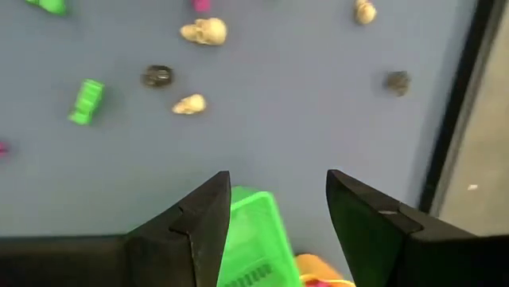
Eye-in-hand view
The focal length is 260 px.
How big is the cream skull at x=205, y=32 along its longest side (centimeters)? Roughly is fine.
Around 4 cm long.
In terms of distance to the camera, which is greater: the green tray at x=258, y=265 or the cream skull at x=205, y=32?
It's the green tray.
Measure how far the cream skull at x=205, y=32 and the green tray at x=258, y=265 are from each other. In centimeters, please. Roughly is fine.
Best guess: 22 cm.
